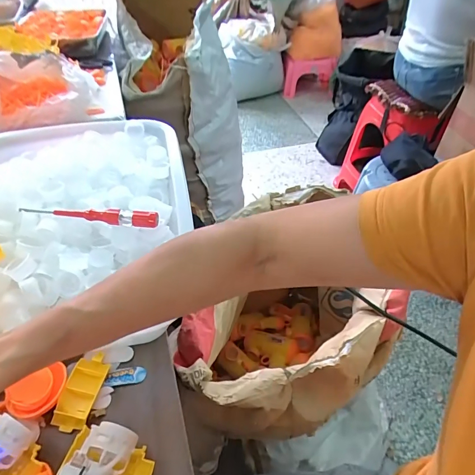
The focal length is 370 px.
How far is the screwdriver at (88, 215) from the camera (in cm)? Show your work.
Opposite edges: (19, 211), (158, 219)
True size across the line of sight ≈ 15.7 cm
Size in the image = √((158 − 19)² + (219 − 211)²) = 139 px
Distance = focal length × true size / size in the image = 370 × 15.7 / 139 = 41.8 cm
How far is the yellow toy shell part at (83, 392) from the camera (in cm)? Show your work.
Opposite edges: (98, 353), (63, 432)
True size across the line of sight ≈ 8.4 cm
Size in the image = √((98 − 63)² + (432 − 353)²) = 86 px
Distance = focal length × true size / size in the image = 370 × 8.4 / 86 = 36.1 cm
